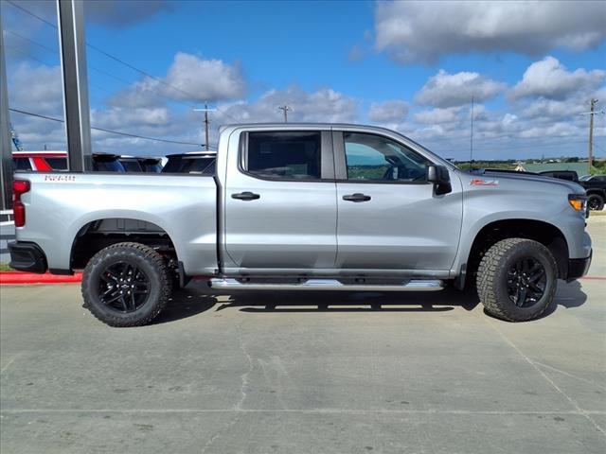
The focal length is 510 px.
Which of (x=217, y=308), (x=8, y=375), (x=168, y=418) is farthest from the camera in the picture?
(x=217, y=308)

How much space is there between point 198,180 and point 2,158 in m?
6.07

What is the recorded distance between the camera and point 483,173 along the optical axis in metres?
5.62

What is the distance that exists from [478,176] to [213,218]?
2.77 metres

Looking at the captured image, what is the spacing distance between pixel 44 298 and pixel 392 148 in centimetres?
487

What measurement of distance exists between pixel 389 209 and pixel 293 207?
38.6 inches

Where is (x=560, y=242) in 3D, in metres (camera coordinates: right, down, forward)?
(2.75, 0.17, 5.46)

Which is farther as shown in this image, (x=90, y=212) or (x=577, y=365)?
(x=90, y=212)

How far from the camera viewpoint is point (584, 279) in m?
7.68

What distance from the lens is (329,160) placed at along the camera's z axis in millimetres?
5297

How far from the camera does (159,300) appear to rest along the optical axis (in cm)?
531

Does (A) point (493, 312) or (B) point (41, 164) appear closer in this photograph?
(A) point (493, 312)

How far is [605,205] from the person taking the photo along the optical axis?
24266 mm

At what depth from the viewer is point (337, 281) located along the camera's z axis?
5.25 m

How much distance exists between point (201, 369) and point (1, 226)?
603 cm

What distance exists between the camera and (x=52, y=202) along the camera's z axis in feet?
17.0

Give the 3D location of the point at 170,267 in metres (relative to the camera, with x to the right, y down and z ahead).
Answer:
(-1.47, 0.45, 5.68)

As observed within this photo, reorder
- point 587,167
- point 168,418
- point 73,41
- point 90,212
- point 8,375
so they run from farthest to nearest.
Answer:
1. point 587,167
2. point 73,41
3. point 90,212
4. point 8,375
5. point 168,418

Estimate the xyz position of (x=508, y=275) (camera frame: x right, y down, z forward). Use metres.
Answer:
(2.13, 0.51, 5.28)

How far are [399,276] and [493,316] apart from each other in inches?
46.5

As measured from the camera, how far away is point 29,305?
250 inches

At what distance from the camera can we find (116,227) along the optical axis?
5.52 m
